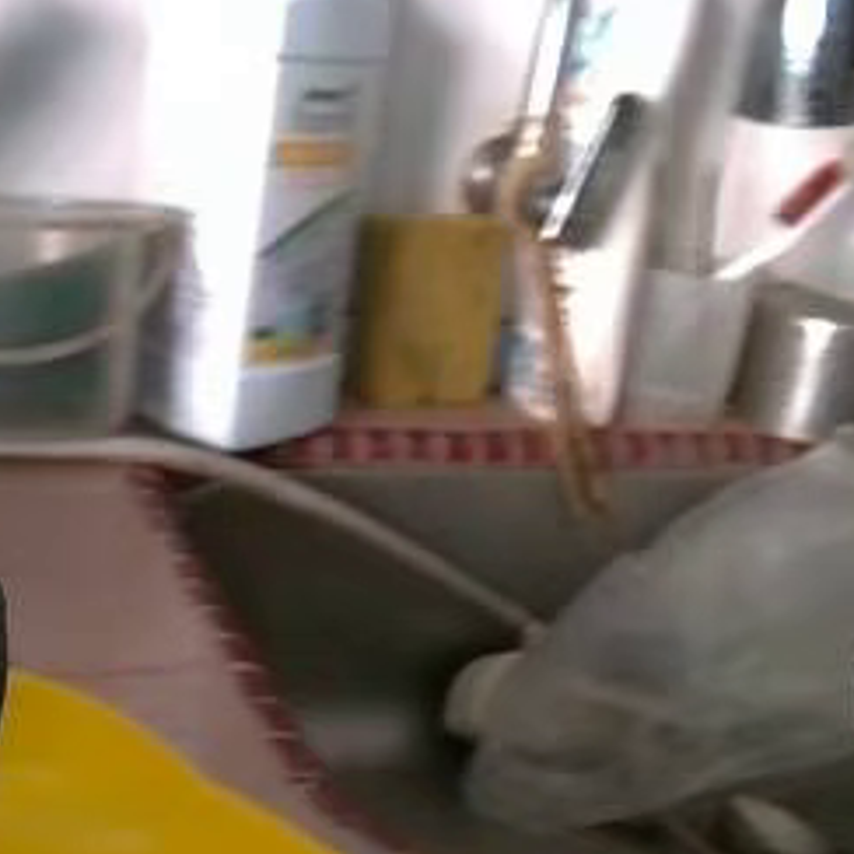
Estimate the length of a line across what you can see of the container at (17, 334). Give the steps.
Actual size ~ 8.9 cm
Endpoints: (13, 434), (23, 200)
Apparent size = sqrt((23 - 13)**2 + (434 - 200)**2) = 234 px
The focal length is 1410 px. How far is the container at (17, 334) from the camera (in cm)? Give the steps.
Distance = focal length * actual size / apparent size = 1410 * 8.9 / 234 = 53.6 cm
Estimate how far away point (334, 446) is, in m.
0.632
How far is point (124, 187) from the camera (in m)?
0.637
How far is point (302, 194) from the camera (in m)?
0.570
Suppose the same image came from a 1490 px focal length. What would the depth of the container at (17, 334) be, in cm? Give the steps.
Distance = focal length * actual size / apparent size = 1490 * 8.9 / 234 = 56.7 cm
